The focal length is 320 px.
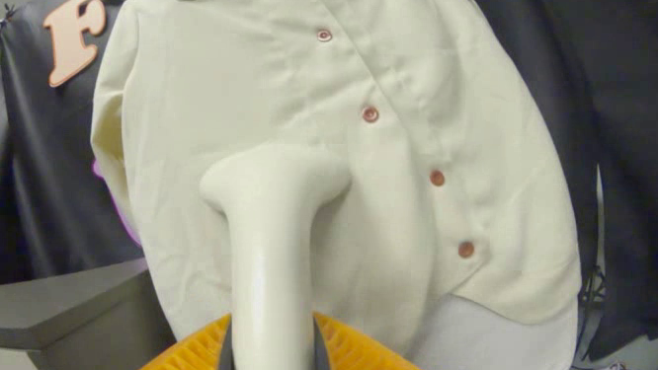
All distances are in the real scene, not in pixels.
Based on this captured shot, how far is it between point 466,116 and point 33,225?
2.651ft

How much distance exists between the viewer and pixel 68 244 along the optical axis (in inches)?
21.22

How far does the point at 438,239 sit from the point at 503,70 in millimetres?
207

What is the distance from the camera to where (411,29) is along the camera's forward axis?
28.6cm

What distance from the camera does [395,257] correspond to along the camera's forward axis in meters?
0.24

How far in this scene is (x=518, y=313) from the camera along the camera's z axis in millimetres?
234

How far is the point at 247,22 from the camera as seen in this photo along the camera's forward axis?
270 millimetres

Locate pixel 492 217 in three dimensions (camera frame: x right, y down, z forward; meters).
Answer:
(0.147, 0.033, 0.261)

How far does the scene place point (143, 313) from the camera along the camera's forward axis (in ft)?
0.70

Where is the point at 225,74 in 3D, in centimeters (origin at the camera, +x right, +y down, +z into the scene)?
(-8.8, -11.3, 25.9)

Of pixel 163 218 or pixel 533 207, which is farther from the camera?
pixel 533 207

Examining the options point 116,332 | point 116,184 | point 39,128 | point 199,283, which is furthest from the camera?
point 39,128

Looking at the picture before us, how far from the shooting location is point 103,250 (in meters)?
0.56

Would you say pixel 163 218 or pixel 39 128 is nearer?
pixel 163 218

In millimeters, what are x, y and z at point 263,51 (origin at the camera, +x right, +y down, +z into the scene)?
(-56, -139, 266)

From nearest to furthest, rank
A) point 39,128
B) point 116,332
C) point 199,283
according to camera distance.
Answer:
point 116,332 → point 199,283 → point 39,128

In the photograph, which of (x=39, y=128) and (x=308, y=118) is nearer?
(x=308, y=118)

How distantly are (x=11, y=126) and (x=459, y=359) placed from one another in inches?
37.95

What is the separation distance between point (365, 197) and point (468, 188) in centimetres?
9.7

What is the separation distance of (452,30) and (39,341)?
446 millimetres

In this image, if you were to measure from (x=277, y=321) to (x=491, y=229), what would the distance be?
220 millimetres

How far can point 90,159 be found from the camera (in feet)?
1.84

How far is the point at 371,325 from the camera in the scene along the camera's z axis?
22.9 cm
